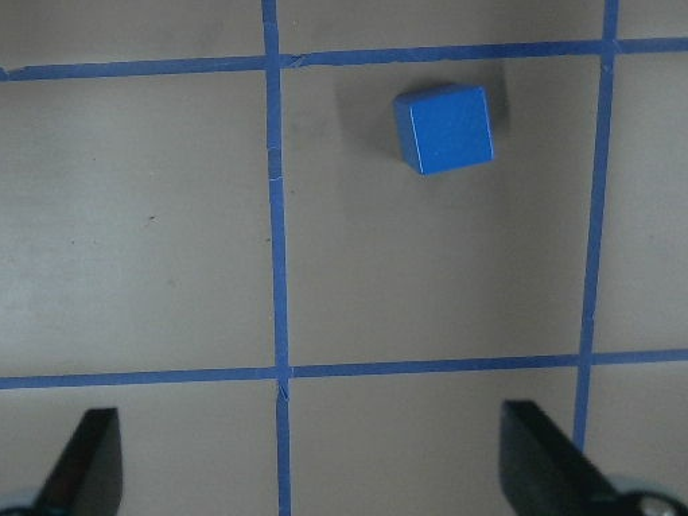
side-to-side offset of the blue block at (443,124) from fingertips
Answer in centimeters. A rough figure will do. Right by 11 cm.
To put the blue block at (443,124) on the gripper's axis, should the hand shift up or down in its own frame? Up.
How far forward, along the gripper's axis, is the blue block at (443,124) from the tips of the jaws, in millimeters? 253 mm.
